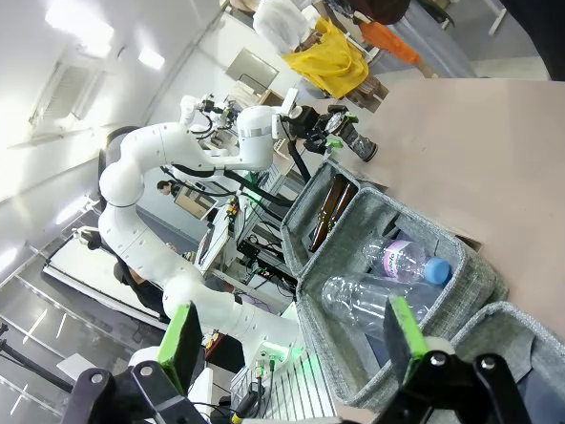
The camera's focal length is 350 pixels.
camera range to point [219, 0]:
4.75 m.
point [106, 297] observed depth:
3.43 m.
point [506, 387]–point [219, 0] distance:
5.88 m.
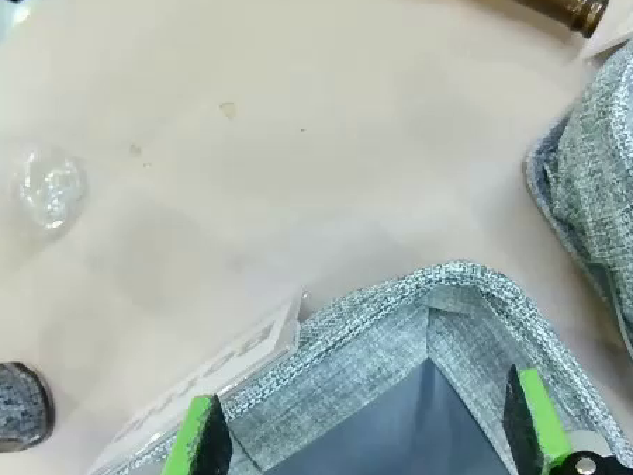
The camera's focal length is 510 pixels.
camera range to point [14, 75]:
0.31 m.
point [462, 179] observed depth:
0.24 m.
point [462, 179]–point [131, 55] distance:
0.21 m.
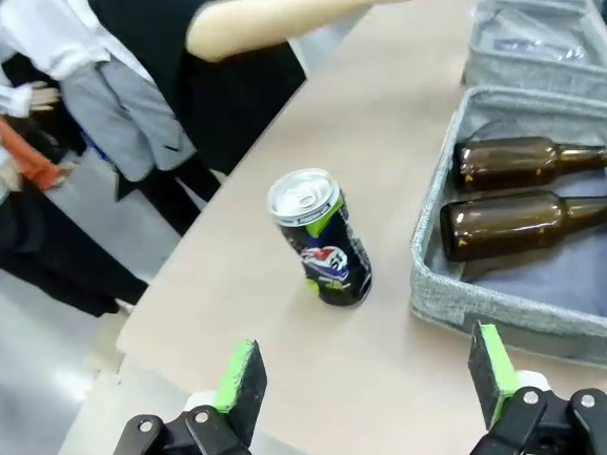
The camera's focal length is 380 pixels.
camera range to point [288, 430]:
0.30 m.
point [56, 259] observed depth:
1.06 m.
point [531, 57]–point [56, 259] distance:
1.32 m.
